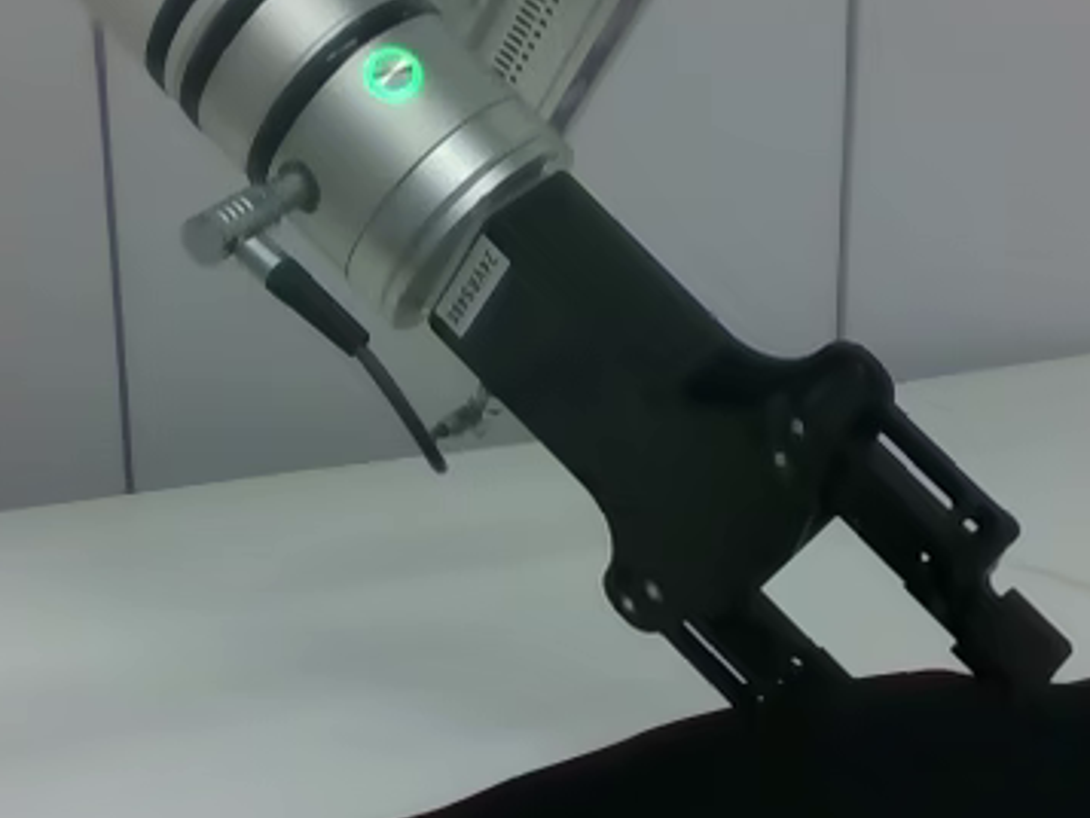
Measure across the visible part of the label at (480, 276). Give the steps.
True size ≈ 2.1 cm
Opposite edges: (447, 326), (498, 250)
Size in the image = √((498 − 447)² + (326 − 250)²) = 92 px
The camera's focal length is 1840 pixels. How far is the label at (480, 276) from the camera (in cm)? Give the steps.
Distance from the camera = focal length × true size / size in the image = 1840 × 2.1 / 92 = 42.0 cm
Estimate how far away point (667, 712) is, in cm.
53.2
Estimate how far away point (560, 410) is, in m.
0.40
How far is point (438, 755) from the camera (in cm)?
50.2
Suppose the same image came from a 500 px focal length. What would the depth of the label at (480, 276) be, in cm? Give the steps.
Distance from the camera = focal length × true size / size in the image = 500 × 2.1 / 92 = 11.4 cm
